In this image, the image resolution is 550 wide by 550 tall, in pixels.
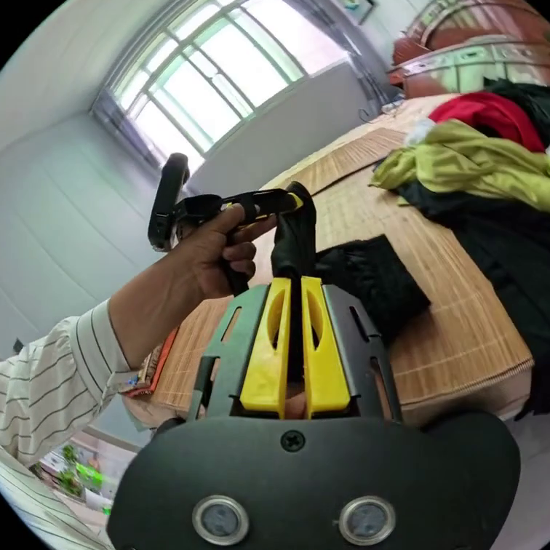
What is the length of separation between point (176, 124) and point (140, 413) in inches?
128.32

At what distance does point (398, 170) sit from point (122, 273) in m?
2.628

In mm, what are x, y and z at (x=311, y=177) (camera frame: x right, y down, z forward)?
(201, -570, 1097)

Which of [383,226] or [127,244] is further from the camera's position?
[127,244]

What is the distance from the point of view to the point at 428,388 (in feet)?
0.581

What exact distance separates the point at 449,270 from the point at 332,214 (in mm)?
452

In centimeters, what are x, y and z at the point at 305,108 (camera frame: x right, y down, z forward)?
(28.8, -187.0, 184.6)

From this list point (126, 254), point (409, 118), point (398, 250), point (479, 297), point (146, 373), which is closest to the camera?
point (479, 297)

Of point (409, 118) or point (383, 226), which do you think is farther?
point (409, 118)

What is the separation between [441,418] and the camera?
6.25 inches

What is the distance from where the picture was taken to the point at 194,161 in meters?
2.686

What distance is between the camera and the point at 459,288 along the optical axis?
22.7 cm

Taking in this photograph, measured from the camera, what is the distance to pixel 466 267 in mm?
236

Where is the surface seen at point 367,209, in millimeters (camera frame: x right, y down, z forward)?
(268, -198, 543)

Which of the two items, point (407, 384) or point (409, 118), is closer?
point (407, 384)

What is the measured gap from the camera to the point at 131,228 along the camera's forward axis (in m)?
2.254

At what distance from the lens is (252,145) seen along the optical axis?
7.471 ft

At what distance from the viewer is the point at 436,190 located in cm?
33.3

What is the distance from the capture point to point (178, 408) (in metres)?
0.492

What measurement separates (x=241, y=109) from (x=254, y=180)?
0.955 metres

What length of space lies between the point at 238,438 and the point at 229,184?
119.03 inches

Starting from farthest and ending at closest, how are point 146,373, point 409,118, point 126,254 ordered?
1. point 126,254
2. point 409,118
3. point 146,373

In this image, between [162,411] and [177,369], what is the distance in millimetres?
182
